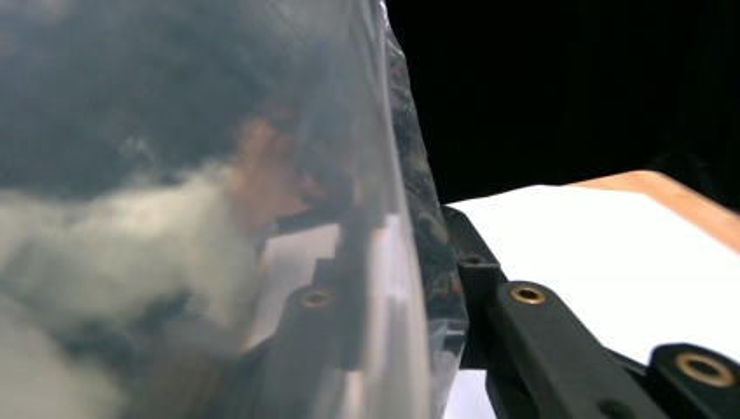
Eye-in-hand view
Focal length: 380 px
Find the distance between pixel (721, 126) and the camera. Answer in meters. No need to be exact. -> 1.13
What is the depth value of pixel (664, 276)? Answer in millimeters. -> 371
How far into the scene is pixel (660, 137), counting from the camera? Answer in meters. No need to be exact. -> 1.26
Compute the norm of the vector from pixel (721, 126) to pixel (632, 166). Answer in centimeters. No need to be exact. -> 25
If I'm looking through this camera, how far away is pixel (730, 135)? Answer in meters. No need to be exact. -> 1.14
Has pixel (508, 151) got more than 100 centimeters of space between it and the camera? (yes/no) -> Yes.
